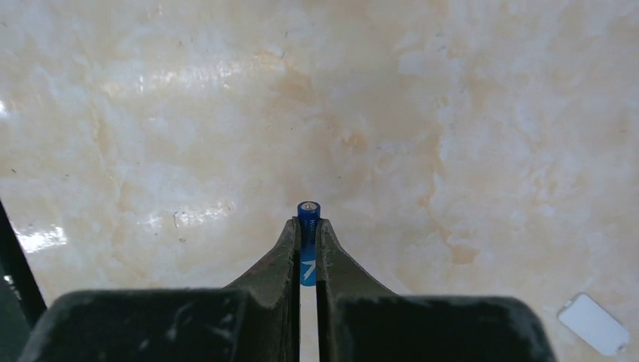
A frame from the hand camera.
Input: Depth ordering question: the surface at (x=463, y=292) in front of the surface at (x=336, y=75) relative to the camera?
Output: no
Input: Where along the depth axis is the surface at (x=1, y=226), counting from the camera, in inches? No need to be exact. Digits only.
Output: 7
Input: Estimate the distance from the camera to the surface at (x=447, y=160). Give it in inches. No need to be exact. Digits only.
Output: 8
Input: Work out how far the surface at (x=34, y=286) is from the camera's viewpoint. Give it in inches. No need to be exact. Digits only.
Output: 8
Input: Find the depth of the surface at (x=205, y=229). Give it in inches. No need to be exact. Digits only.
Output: 8
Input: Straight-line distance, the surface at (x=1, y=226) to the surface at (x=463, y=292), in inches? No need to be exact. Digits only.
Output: 12
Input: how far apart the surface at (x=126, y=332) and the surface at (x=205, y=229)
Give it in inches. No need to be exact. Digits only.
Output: 7
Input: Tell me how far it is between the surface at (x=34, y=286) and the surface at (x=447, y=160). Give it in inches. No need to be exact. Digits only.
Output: 11
